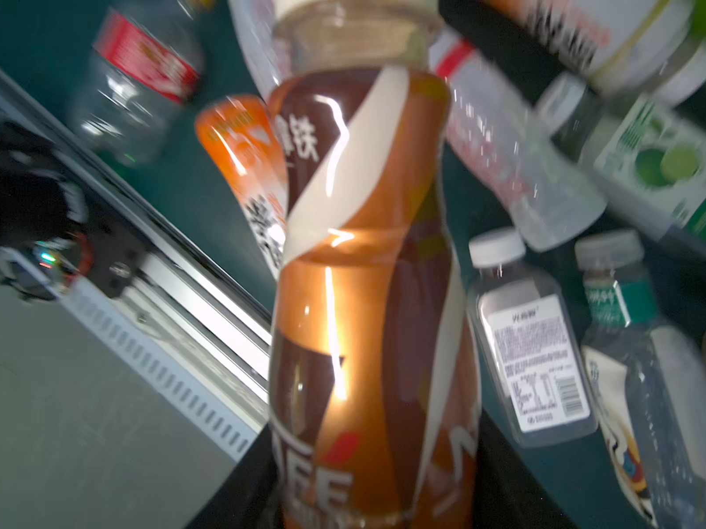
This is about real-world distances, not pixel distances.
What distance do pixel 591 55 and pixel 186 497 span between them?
525mm

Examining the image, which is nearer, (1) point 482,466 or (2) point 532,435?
(1) point 482,466

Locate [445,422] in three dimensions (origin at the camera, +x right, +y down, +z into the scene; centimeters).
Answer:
(1.9, 3.0, 6.2)

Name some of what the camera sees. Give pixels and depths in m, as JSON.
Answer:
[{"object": "brown-and-orange plastic coffee bottle", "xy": [359, 274], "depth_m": 0.059}]

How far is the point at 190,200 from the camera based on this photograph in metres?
0.304

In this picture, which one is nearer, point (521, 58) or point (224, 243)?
point (521, 58)

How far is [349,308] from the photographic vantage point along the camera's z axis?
5.9 cm

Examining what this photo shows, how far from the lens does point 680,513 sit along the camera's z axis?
0.647 ft

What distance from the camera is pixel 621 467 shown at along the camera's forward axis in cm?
23.0

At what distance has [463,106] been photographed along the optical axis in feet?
0.646

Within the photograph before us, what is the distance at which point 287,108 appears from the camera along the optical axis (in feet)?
0.200

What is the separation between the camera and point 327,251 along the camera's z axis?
0.199 feet

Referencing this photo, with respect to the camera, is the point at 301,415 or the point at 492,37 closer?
the point at 301,415

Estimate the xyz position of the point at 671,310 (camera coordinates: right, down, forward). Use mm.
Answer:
(268, 36, 235)

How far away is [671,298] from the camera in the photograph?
23.4 centimetres

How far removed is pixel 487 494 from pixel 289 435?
0.154ft

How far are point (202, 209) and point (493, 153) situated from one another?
269 mm

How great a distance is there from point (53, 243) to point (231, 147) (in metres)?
0.222
